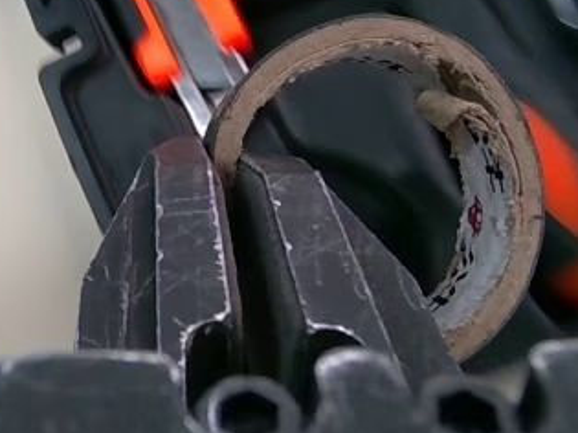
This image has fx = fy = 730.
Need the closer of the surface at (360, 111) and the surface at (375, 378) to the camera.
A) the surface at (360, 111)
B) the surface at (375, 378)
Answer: B
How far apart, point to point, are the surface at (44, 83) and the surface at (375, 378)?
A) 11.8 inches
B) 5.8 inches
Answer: B
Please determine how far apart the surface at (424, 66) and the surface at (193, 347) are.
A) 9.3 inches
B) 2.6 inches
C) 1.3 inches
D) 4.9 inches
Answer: B
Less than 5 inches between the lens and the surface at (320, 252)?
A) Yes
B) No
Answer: A
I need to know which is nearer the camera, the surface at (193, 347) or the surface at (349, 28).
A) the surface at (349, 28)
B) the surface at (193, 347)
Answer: B
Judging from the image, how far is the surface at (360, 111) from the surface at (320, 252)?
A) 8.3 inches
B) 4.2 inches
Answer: B
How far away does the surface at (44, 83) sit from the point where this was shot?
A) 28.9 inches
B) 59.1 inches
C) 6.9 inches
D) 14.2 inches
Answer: C
